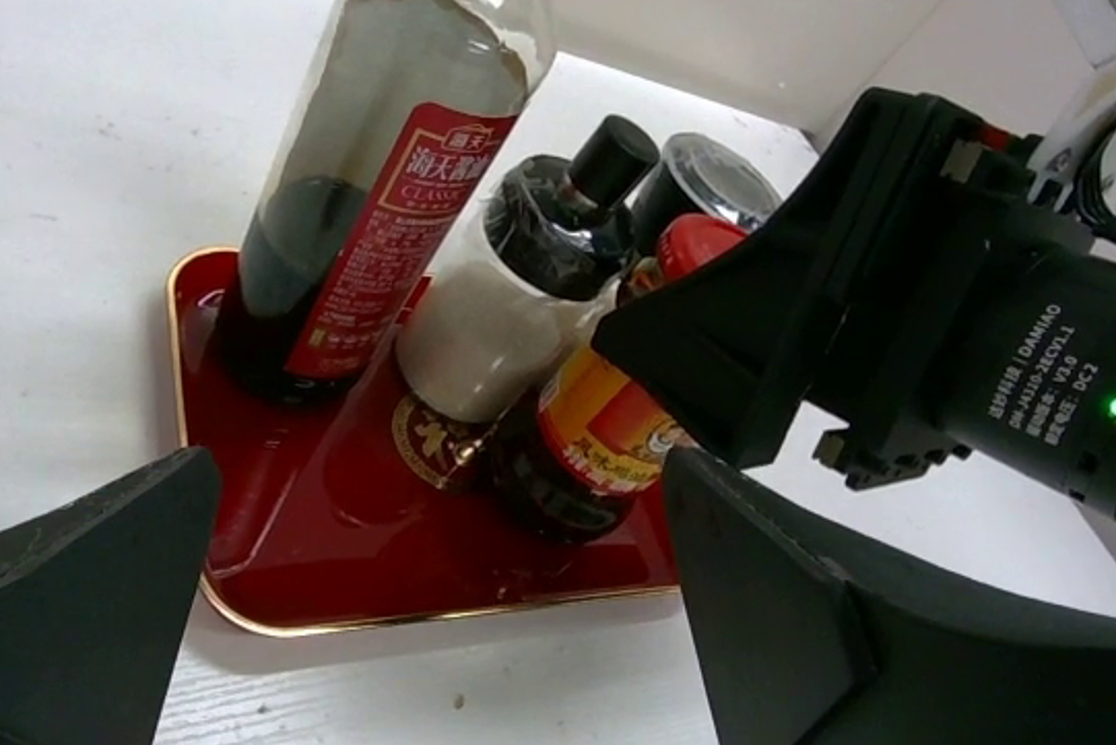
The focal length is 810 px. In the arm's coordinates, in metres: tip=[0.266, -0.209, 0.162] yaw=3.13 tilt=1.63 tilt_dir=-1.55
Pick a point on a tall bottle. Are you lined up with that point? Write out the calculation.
Tall bottle: pixel (438, 50)
Spot straight below the gripper: (223, 725)
Gap right in the picture ≈ -0.013 m, after correcting for the viewing angle (in raw pixels, the point is right of the landing spot)
Gap up in the picture ≈ 0.118 m
Picture right, in the arm's axes = (cos(yaw), sin(yaw)) = (cos(3.13), sin(3.13)) = (-1.000, 0.012)
Picture up, in the arm's axes = (-sin(yaw), cos(yaw)) = (-0.012, -1.000)
Move = gap right × picture right + gap up × picture up = -0.013 × (-1.000, 0.012) + 0.118 × (-0.012, -1.000) = (0.012, -0.118) m
Goal = tip + move = (0.266, -0.209) + (0.012, -0.118) = (0.278, -0.327) m
Distance to move = √(0.012² + (-0.118)²) = 0.119 m
Lined up (within 0.02 m)? 0.119 ≥ 0.02, so no
